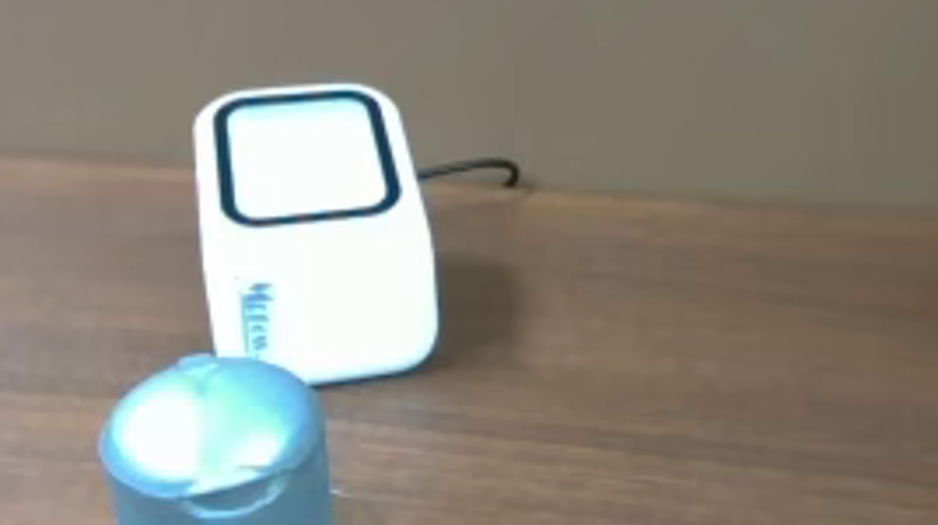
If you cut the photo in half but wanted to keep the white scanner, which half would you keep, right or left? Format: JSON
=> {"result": "left"}
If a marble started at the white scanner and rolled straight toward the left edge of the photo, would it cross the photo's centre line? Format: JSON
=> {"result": "no"}
